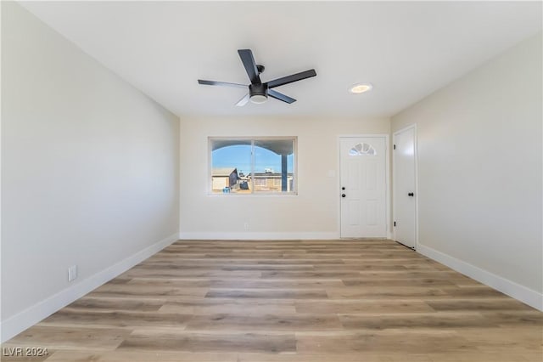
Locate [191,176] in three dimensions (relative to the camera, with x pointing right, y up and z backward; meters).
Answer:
(-1.61, 0.09, -4.52)

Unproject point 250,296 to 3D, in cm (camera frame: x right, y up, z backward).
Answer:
(-20, -113, -221)

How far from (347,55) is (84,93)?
104 inches

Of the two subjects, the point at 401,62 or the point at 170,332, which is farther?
the point at 401,62

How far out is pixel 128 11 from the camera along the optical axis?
66.7 inches

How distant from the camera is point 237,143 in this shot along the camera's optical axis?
15.2 ft

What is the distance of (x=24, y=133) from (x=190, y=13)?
153 centimetres

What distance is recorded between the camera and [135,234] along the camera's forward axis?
3066mm

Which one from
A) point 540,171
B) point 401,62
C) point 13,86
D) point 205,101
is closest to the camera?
point 13,86

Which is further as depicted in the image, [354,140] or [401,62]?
[354,140]

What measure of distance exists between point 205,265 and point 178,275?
41cm

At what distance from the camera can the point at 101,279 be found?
2.43 meters

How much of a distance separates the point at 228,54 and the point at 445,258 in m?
3.69

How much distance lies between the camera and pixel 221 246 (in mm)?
3953

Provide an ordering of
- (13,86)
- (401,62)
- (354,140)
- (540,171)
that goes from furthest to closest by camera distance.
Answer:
(354,140)
(401,62)
(540,171)
(13,86)

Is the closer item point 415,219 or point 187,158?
point 415,219

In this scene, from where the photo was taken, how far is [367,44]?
210 cm

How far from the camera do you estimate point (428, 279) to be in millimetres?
2594

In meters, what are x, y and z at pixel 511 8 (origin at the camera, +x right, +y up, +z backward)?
(1.77, 1.28, -1.66)

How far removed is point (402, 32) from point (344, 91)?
4.09ft

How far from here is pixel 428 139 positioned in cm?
336

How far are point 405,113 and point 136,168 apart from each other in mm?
4410

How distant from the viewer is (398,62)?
7.87ft
